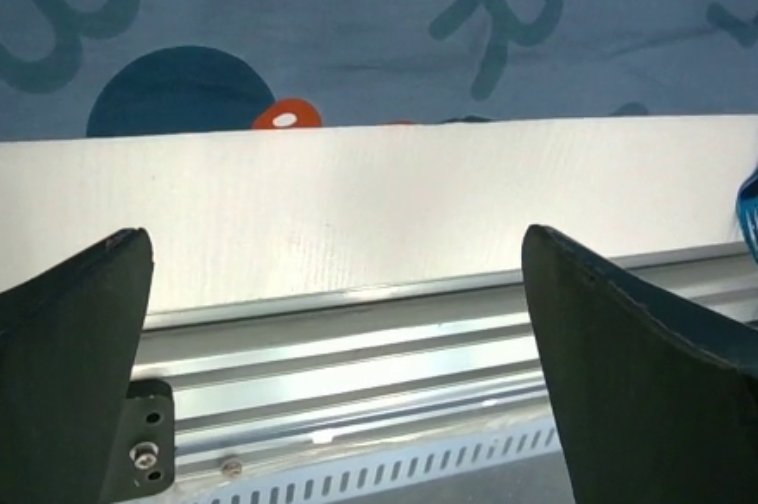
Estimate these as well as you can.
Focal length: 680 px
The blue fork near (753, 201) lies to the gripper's right.
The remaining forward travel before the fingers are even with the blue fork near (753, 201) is 0.15m.
